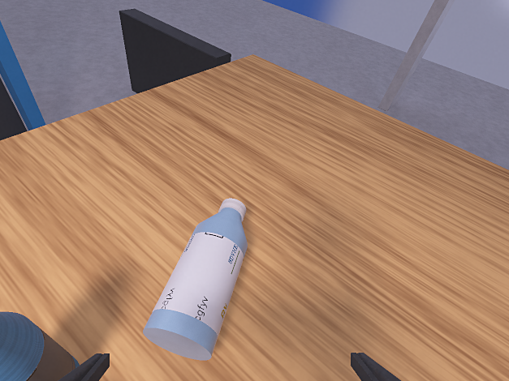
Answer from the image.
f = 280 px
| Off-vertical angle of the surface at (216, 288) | 55 degrees |
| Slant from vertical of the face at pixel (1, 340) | 20 degrees |
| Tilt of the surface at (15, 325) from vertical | 19 degrees |
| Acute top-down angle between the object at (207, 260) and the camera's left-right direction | 76 degrees |
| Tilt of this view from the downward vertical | 46 degrees |
